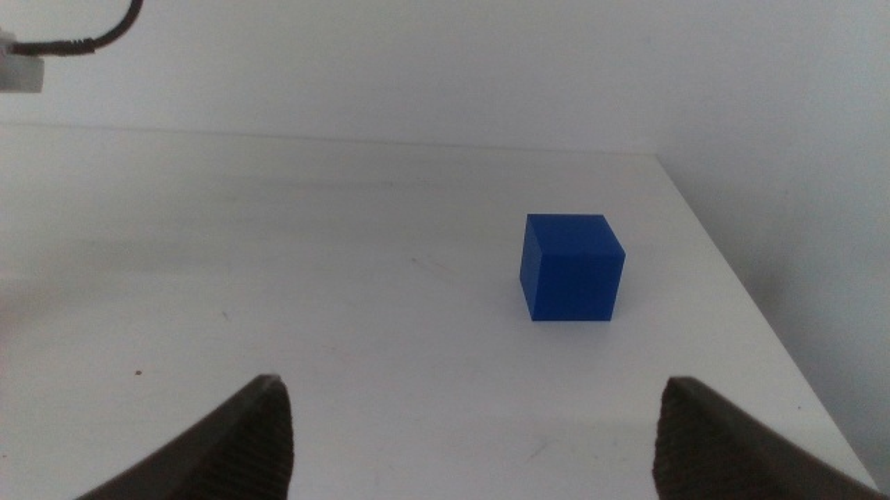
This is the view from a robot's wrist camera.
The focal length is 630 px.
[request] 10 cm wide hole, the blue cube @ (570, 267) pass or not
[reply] Yes.
